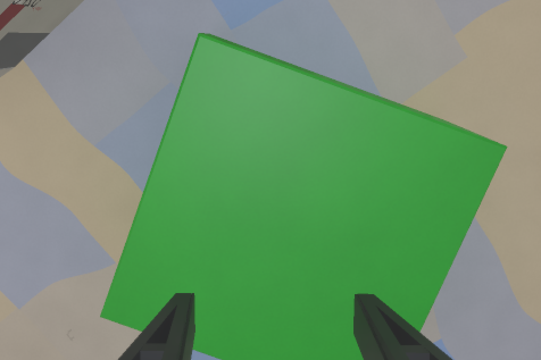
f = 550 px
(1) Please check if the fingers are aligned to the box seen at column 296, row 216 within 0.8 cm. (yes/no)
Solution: no
